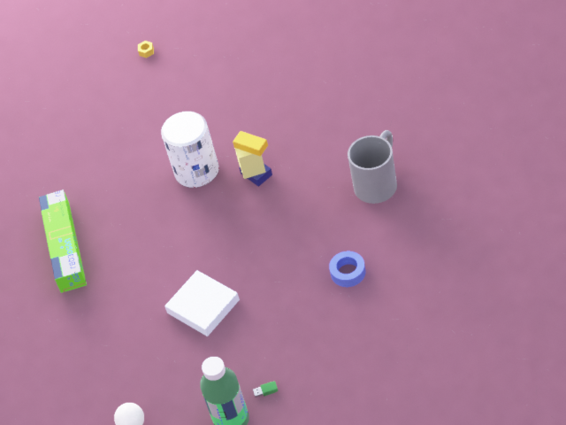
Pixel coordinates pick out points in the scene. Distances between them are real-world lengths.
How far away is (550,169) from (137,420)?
753 mm

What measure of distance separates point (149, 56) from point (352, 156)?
49.2cm

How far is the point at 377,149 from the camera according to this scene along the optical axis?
2295mm

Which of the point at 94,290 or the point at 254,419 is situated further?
the point at 94,290

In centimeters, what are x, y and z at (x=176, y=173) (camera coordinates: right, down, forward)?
(-17.2, -6.4, 235.8)

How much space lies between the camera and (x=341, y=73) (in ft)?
8.144

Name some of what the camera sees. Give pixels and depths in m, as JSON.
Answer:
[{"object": "block", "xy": [250, 143], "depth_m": 2.300}, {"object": "plug", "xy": [265, 389], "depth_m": 2.106}]

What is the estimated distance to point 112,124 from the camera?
8.168ft

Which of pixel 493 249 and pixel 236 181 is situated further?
pixel 236 181

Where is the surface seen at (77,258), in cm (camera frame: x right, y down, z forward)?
(-32.0, 7.2, 227.1)

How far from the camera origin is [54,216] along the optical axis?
233.2cm

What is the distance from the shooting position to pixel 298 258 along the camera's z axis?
2.253 meters

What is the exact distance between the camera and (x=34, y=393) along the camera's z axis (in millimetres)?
2172

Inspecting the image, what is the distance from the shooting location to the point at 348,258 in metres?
2.222

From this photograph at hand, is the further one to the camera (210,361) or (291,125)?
(291,125)

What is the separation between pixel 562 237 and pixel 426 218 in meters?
0.209

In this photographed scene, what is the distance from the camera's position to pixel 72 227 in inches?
92.07

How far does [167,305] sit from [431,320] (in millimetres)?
398
